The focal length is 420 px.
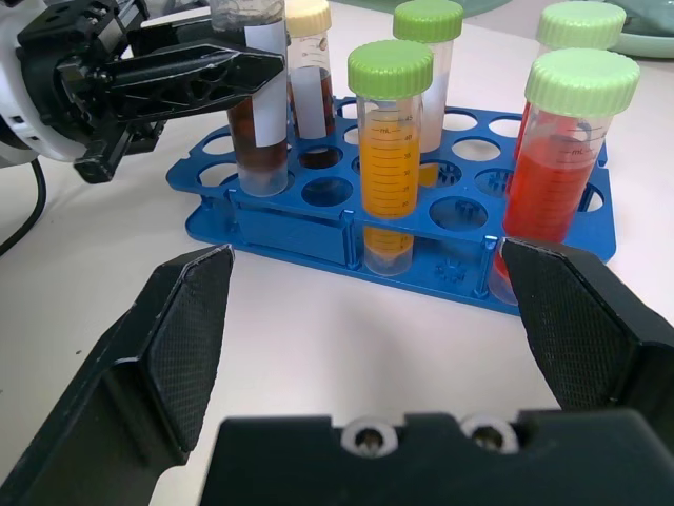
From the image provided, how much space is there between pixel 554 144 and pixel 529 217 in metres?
0.033

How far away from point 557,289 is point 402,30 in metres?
0.172

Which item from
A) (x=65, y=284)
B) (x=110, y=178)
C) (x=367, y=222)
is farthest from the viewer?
(x=65, y=284)

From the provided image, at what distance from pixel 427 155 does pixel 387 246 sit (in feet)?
0.210

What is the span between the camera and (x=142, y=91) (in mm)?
167

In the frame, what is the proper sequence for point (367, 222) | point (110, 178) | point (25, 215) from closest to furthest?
1. point (110, 178)
2. point (367, 222)
3. point (25, 215)

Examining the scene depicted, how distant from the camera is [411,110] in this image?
164 mm

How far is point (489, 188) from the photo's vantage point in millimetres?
224

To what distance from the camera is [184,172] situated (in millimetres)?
247

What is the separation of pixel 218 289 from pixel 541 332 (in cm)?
6.9

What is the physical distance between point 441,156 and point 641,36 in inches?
13.11

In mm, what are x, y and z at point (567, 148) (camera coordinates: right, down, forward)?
(83, -37, 149)

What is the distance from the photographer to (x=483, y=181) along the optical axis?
224 mm

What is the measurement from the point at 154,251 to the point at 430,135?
0.181m

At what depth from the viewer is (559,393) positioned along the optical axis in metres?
0.079

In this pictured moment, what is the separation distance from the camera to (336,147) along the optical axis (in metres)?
0.255

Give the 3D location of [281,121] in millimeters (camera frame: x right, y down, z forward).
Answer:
(-25, -61, 197)

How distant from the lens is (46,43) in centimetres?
16.2

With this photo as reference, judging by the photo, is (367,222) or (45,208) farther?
(45,208)

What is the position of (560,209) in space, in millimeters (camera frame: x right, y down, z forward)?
(90, -17, 165)

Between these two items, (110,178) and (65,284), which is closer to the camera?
(110,178)

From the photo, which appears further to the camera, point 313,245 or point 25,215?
point 25,215

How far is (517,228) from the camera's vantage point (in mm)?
179
